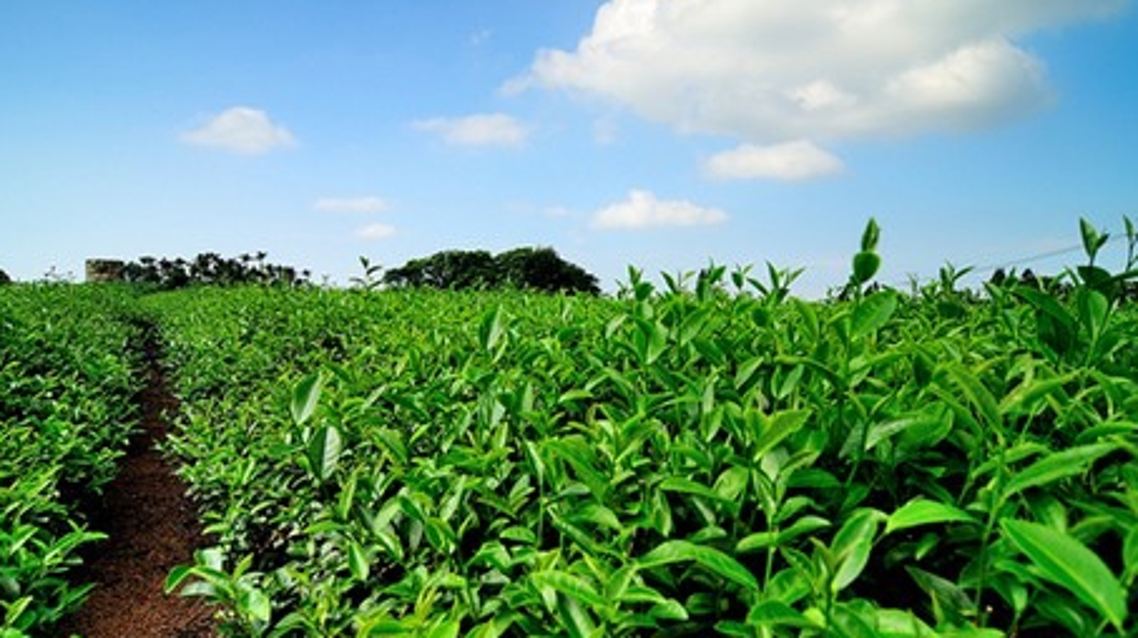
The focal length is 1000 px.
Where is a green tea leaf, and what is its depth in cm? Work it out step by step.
Location: (1071, 566)
Edge pixels: (1001, 521), (1126, 611)
Apparent span = √((1126 − 1001)² + (611 − 521)²) = 154 px
Actual span ≈ 7.0 cm
Distance = focal length × actual span / apparent span = 1000 × 7.0 / 154 = 45.5 cm
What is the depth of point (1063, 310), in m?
0.509
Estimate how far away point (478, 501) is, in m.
0.532
